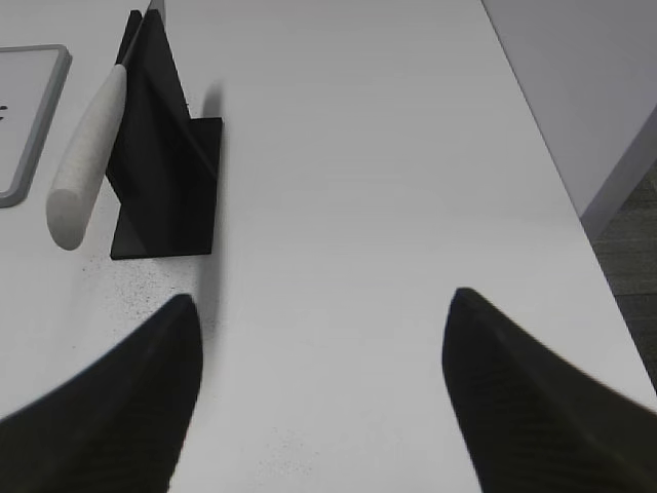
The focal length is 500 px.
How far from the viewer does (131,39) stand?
360 mm

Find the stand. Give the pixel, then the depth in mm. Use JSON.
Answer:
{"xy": [164, 175], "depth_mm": 380}

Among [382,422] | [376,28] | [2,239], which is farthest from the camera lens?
[376,28]

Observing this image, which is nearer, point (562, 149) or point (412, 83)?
point (562, 149)

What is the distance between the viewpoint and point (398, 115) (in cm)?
48.3

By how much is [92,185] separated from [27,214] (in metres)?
0.211

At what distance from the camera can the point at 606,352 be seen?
1.134 ft

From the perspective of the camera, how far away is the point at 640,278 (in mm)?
1139

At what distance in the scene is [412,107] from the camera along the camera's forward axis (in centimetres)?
49.0

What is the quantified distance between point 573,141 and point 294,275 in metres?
0.252

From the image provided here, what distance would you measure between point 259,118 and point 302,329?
0.736 feet

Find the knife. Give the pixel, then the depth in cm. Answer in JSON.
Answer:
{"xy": [88, 158], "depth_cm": 26.2}

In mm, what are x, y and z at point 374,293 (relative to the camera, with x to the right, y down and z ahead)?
(32, 49, 373)

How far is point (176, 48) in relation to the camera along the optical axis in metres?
0.552

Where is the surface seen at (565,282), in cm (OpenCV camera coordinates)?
(17.4, 4.1, 37.7)

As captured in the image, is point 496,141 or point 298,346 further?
point 496,141

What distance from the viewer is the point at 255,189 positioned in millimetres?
434

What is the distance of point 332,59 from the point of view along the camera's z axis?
53.7 cm

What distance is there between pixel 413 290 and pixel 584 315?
0.121 meters
